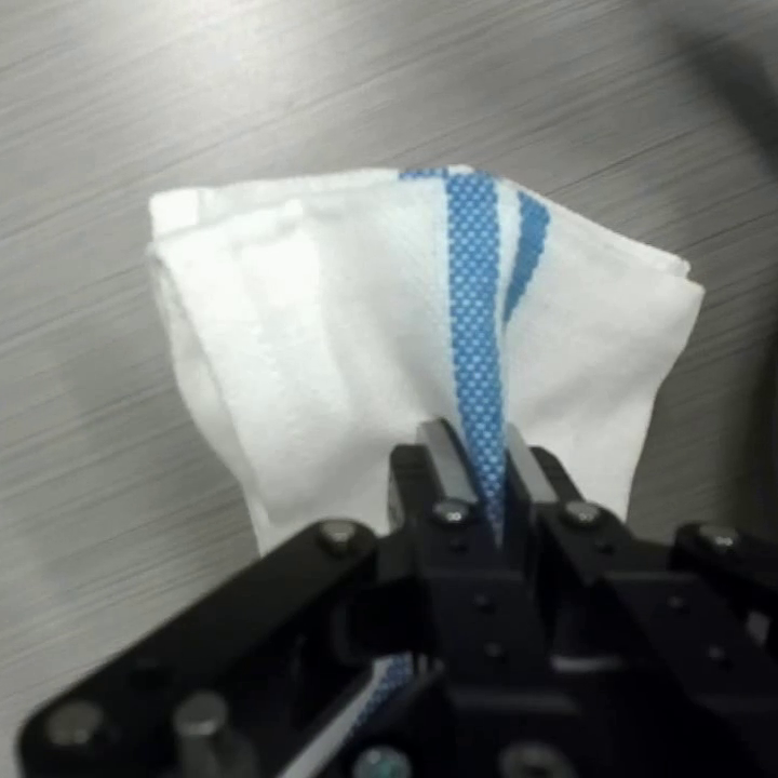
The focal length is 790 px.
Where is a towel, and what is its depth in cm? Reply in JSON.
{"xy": [389, 298], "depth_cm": 16.0}
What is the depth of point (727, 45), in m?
0.242
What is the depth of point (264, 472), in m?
0.171
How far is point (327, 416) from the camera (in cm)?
16.7
